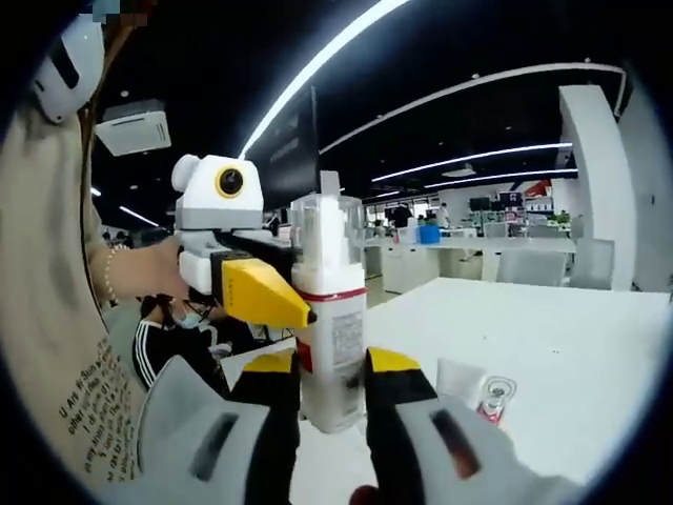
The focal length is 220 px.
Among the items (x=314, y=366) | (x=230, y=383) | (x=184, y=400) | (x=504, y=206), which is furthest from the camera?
(x=504, y=206)

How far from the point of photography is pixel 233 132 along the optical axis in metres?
2.628

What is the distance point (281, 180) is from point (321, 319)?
688mm

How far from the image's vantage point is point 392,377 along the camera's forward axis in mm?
78

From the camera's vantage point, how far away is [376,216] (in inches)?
224.23

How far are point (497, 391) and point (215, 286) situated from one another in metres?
0.267

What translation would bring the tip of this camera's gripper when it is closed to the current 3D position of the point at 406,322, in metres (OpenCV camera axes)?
(0.235, 0.186, 0.573)

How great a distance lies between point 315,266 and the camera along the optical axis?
0.310 ft

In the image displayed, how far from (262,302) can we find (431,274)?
2.937 metres

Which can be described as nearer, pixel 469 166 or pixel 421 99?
pixel 421 99

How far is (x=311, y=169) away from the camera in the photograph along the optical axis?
0.566 meters

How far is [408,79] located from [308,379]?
2.877 metres

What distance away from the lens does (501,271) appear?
3.300ft

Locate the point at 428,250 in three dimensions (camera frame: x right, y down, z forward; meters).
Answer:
(1.200, -0.011, 2.642)

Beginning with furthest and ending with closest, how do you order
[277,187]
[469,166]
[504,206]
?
1. [469,166]
2. [504,206]
3. [277,187]

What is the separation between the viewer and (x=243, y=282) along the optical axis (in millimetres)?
93

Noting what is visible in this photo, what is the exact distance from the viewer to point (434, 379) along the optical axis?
38.5 centimetres

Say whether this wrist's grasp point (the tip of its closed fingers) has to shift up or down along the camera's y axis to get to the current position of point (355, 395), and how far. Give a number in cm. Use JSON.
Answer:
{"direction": "down", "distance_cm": 2.1}

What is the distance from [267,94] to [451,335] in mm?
2738

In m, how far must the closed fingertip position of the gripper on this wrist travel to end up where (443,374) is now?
0.150

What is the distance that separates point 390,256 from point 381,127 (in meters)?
2.113

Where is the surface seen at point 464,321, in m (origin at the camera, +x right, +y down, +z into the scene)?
(0.426, 0.228, 0.609)

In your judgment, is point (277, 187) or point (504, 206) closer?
point (277, 187)

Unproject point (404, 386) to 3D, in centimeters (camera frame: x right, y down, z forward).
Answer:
(2.7, 5.2, 7.0)

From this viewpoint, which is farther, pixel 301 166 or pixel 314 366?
pixel 301 166

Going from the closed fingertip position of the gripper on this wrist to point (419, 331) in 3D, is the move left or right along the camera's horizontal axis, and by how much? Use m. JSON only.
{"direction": "right", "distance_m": 0.250}

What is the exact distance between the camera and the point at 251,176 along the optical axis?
18.0 centimetres
